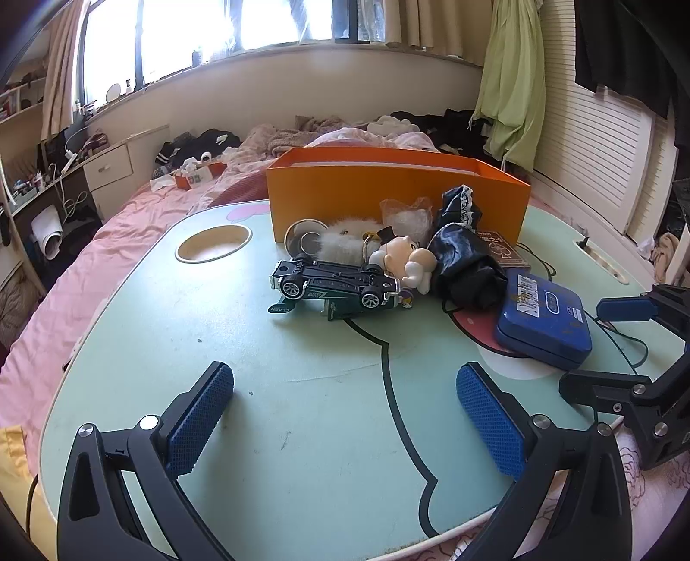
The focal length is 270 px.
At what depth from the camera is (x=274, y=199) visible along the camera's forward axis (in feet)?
0.66

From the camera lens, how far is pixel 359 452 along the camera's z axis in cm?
8.8

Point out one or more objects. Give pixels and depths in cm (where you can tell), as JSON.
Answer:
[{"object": "pink bedspread", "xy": [108, 242]}, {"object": "small doll", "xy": [401, 259], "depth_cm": 14.7}, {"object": "green table", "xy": [302, 432], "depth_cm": 9.5}, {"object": "white fluffy toy", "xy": [345, 242], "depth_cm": 16.8}, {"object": "upside-down toy car", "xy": [332, 287], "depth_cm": 13.5}, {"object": "open orange box", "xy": [397, 194], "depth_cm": 19.9}]

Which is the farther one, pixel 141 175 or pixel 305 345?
pixel 141 175

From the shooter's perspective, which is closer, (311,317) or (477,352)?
(477,352)

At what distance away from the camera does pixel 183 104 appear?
3.301 ft

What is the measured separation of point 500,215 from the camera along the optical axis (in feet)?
0.68

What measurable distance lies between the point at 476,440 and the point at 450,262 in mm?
95

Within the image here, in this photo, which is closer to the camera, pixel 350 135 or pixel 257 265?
pixel 257 265

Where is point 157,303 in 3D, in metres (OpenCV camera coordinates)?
(-0.135, 0.010, 0.158)

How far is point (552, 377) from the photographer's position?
106 millimetres

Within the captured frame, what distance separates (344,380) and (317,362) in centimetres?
1.7

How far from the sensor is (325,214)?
0.21 m

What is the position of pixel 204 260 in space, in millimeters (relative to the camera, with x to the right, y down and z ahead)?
(-119, -24, 203)

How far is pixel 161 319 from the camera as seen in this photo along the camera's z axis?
0.14m

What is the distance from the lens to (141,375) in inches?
4.28

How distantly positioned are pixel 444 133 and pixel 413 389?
1.40 m

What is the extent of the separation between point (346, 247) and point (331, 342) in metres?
0.06
